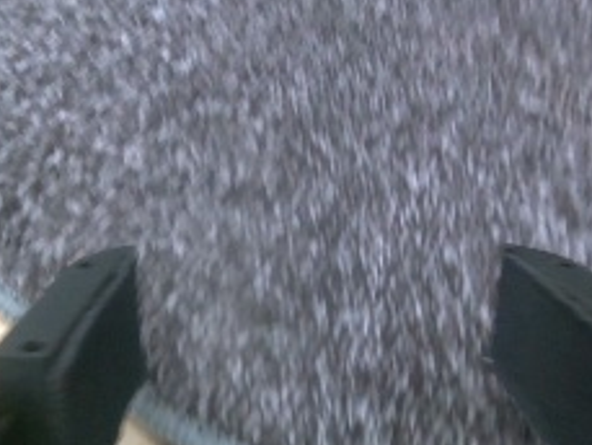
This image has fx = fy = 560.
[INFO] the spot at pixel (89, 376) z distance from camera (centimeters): 7
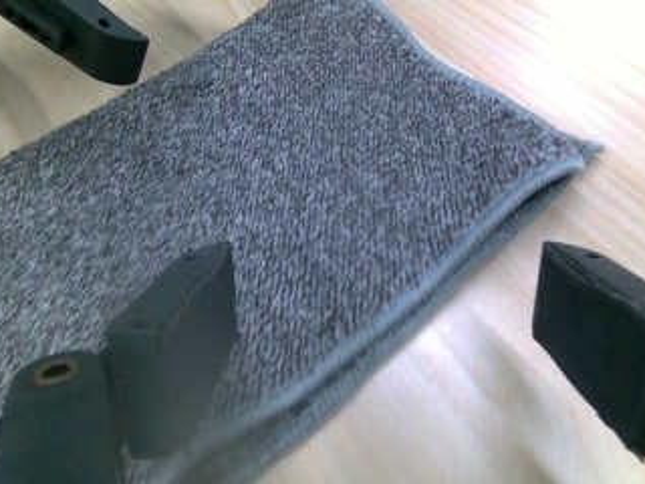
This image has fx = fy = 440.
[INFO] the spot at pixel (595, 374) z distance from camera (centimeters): 7
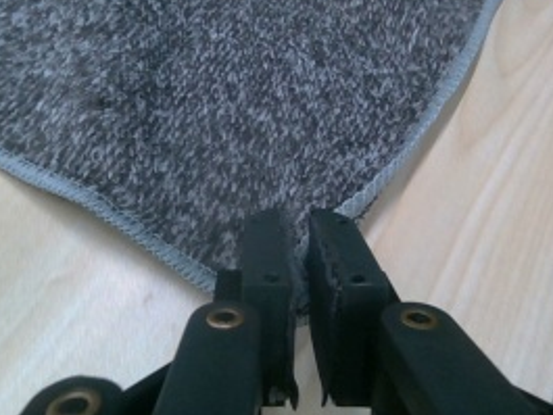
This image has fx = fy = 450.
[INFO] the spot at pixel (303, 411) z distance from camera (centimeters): 11
